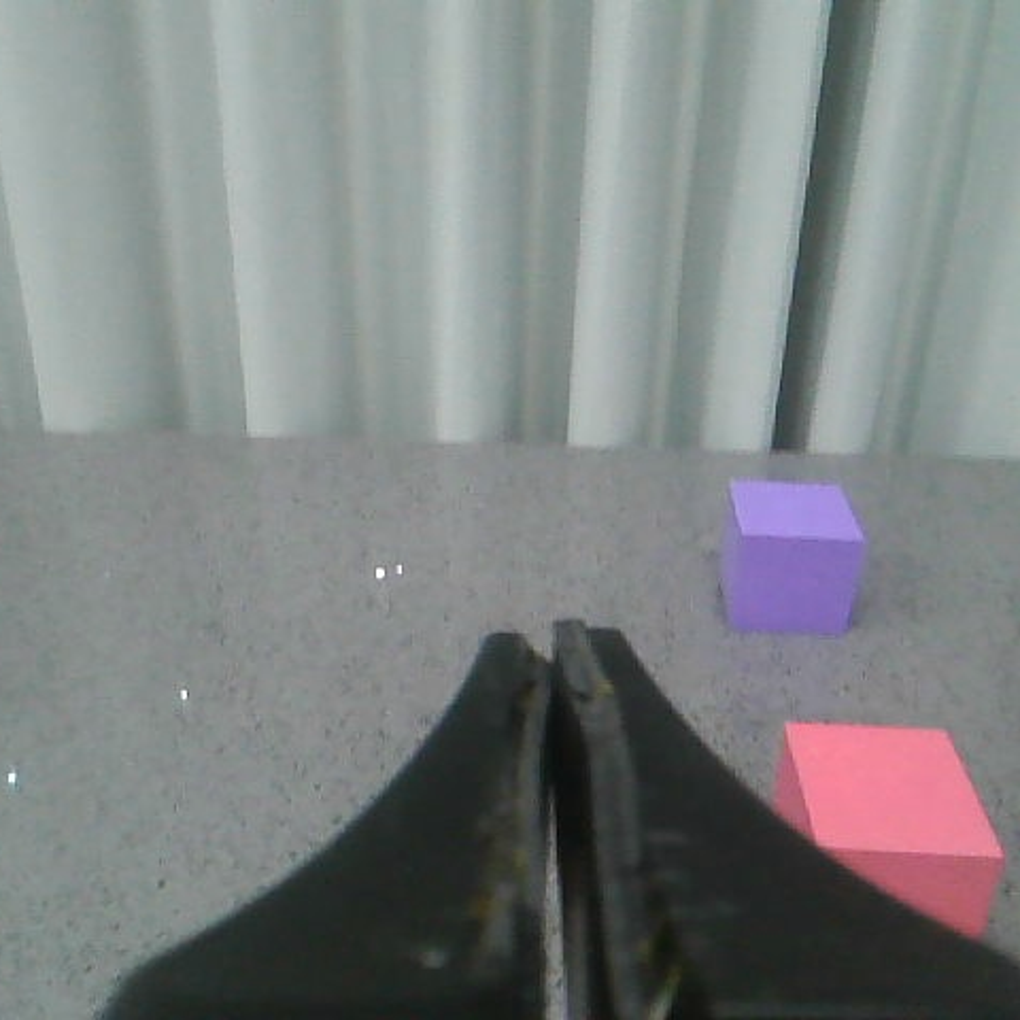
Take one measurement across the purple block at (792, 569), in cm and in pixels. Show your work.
Real size ~ 7.9 cm
Opposite edges: (789, 632), (798, 484)
Apparent size = sqrt((798 - 789)**2 + (632 - 484)**2) = 148 px
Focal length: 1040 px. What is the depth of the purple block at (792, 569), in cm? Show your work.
Depth = focal length * real size / apparent size = 1040 * 7.9 / 148 = 55.5 cm
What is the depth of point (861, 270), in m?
0.699
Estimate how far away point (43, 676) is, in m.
0.498
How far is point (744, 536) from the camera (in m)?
0.520
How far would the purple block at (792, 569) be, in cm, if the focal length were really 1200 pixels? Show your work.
Depth = focal length * real size / apparent size = 1200 * 7.9 / 148 = 64.1 cm
